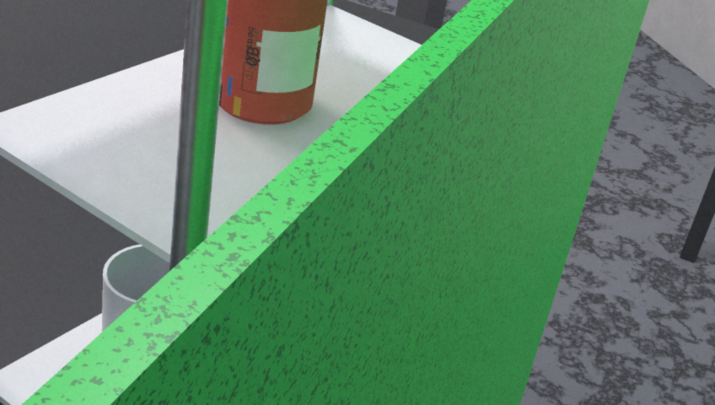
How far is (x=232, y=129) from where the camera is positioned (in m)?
0.768

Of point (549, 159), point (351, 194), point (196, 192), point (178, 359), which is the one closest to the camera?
point (178, 359)

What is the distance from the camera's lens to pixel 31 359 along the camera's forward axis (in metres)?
0.875

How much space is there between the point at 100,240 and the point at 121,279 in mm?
149

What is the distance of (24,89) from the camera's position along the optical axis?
4.179ft

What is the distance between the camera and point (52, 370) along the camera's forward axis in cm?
86.7

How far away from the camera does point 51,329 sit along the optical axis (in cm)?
91.9

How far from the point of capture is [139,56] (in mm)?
1397

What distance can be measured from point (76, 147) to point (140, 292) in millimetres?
243

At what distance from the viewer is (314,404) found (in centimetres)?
50.3

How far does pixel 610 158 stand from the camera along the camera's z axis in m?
3.244

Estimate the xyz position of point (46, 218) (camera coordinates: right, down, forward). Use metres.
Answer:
(-0.319, 0.016, 1.058)

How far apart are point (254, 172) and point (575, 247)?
216.5cm

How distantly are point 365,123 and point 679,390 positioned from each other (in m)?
2.078

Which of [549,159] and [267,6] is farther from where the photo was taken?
[549,159]

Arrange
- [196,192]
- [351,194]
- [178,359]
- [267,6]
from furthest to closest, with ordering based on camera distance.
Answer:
1. [267,6]
2. [196,192]
3. [351,194]
4. [178,359]

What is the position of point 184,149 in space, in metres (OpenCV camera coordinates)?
(-0.095, -0.029, 0.568)

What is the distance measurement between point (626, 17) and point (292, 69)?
2.108ft

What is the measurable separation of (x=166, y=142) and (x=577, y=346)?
1.846 metres

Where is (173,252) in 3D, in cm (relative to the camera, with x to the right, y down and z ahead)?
(-10.9, 3.0, 60.9)

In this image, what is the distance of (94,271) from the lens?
0.997m

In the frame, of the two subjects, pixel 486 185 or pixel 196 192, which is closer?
pixel 196 192
